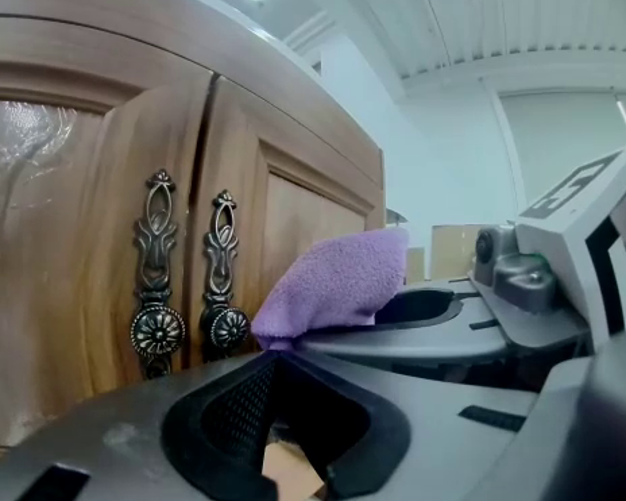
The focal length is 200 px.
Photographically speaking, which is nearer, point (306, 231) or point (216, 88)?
point (216, 88)

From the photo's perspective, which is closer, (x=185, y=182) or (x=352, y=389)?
(x=352, y=389)

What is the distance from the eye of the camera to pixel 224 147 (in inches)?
4.16

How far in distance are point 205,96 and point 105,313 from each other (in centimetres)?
13.1

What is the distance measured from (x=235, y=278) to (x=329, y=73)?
13.287ft

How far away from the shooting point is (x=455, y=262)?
1.861 meters

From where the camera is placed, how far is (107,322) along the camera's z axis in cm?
6.0

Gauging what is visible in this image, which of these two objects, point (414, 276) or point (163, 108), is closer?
point (163, 108)

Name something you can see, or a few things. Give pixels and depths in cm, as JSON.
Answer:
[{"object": "handles", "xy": [158, 280], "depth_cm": 7.6}]

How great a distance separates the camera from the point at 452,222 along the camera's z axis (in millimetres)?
1898

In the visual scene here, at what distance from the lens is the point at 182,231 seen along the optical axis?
0.288 ft

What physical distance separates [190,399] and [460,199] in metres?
2.421

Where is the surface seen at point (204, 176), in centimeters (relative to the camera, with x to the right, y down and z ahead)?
(-5.8, -4.1, 9.7)

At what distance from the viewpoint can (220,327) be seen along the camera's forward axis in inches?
3.41

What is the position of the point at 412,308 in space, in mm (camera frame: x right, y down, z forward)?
(69, 39, 134)

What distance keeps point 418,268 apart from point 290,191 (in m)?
2.201

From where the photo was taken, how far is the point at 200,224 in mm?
96

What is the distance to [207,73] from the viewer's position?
0.092 meters
